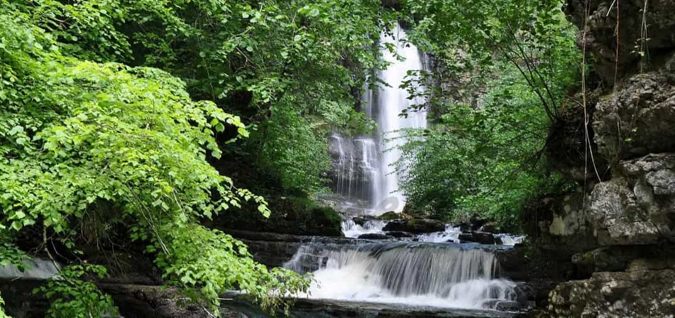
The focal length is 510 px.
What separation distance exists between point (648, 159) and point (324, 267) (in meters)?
8.08

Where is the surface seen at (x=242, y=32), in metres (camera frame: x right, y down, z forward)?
(-1.77, -2.37, 9.50)

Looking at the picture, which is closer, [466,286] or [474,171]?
[466,286]

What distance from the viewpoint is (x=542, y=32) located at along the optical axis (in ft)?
24.1

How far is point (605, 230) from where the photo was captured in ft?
18.5

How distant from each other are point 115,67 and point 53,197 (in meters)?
1.40

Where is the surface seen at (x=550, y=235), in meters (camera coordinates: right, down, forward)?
(3.58, 1.28, 8.52)

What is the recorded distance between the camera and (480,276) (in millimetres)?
10250

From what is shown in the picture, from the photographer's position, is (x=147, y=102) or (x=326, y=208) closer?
(x=147, y=102)

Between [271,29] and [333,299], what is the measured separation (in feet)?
17.8

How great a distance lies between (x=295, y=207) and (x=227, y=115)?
9.88 m

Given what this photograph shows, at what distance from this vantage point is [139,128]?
14.1ft

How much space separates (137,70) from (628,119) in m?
5.67

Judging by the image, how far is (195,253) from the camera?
502 cm

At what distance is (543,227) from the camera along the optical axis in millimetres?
8672

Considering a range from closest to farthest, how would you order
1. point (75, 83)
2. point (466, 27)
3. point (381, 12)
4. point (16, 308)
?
1. point (75, 83)
2. point (16, 308)
3. point (466, 27)
4. point (381, 12)

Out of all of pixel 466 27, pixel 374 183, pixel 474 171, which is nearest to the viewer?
pixel 466 27

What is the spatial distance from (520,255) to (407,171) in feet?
46.7

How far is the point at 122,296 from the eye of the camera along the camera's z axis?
7367mm

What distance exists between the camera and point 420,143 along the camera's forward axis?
14797mm

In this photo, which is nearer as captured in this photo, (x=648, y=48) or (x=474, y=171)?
(x=648, y=48)

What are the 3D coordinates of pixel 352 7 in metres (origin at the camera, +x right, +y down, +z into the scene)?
(0.25, -2.47, 8.29)

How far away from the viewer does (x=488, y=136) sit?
34.8 feet
